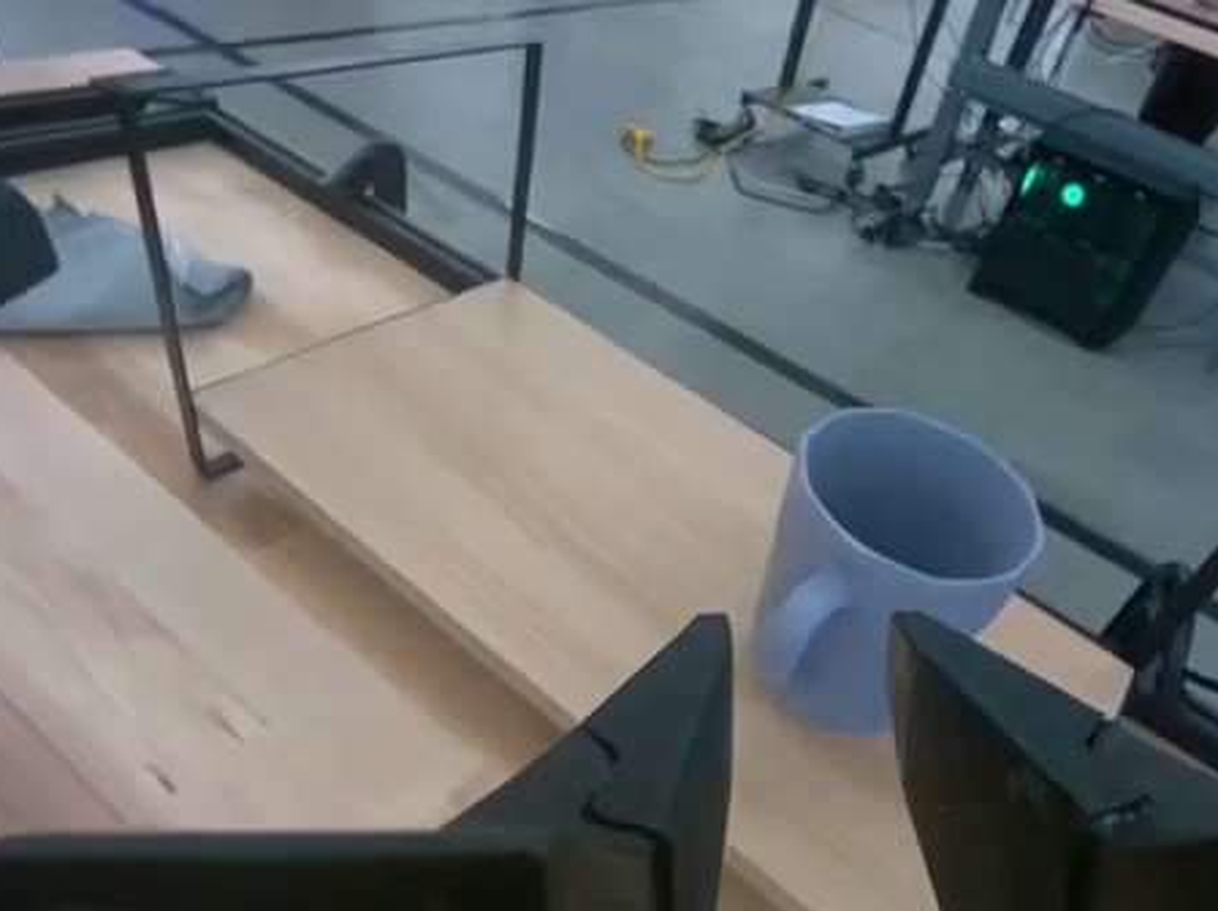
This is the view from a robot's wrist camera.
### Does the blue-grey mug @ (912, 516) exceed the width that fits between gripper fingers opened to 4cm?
Yes.

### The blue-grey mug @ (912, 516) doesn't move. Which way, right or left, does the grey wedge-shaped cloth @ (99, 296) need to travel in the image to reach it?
Right.

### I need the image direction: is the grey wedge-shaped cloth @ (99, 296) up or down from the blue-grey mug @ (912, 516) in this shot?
Up.

